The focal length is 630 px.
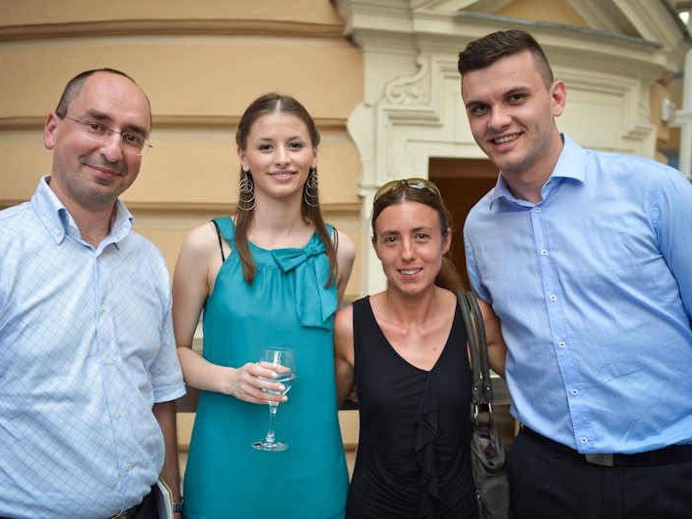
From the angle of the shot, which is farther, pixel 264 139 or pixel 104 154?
pixel 264 139

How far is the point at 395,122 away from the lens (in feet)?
13.3

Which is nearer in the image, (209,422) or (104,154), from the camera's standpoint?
(104,154)

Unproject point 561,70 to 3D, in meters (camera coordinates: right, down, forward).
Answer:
(1.46, -1.28, 4.30)

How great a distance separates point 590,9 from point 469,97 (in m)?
2.96

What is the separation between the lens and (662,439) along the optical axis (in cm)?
187

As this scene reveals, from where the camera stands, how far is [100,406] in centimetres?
167

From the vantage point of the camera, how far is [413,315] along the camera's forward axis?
219 cm

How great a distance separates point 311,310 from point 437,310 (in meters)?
0.44

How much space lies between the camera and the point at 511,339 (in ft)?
6.94

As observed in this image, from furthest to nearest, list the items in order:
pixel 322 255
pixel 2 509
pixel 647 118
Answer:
pixel 647 118 > pixel 322 255 > pixel 2 509

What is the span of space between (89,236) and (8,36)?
3.21 metres

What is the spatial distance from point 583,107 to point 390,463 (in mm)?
3281

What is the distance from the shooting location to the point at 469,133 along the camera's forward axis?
4158 mm

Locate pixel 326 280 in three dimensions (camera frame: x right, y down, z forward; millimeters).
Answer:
(-68, 73, 2197)

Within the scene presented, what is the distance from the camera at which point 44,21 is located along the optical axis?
408cm

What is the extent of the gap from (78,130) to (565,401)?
1.65m

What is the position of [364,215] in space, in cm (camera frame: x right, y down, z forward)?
(12, -29, 406)

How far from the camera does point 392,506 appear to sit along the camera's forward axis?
79.2 inches

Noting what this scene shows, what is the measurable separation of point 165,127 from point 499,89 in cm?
266

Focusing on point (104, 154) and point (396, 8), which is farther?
point (396, 8)

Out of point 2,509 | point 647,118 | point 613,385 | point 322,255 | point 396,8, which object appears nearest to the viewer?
point 2,509

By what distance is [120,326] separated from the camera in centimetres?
177
